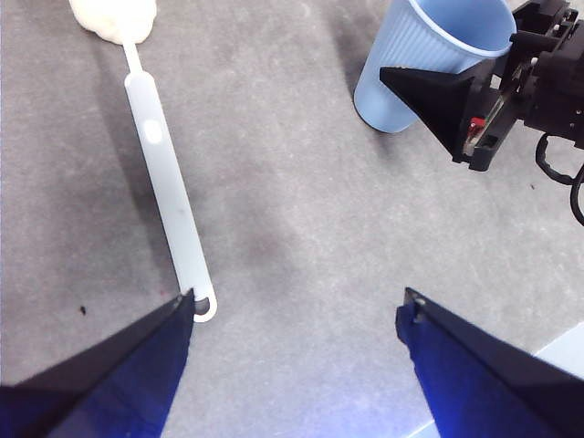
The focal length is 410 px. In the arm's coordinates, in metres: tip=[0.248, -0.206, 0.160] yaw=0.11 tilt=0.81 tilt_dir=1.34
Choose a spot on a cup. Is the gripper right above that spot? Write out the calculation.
Cup: pixel (436, 36)
Going straight down, the gripper lands at: (218, 357)
Error right in the image ≈ 0.099 m
Error up in the image ≈ 0.178 m
Image right, in the arm's axes = (cos(yaw), sin(yaw)) = (cos(0.11), sin(0.11)) = (0.994, 0.110)
Image up, in the arm's axes = (-sin(yaw), cos(yaw)) = (-0.110, 0.994)
Move = error right × image right + error up × image up = 0.099 × (0.994, 0.110) + 0.178 × (-0.110, 0.994) = (0.079, 0.188) m
Goal = tip + move = (0.248, -0.206) + (0.079, 0.188) = (0.327, -0.018) m
Length of the move = √(0.079² + 0.188²) = 0.204 m
Lined up (within 0.02 m)? 0.204 ≥ 0.02, so no
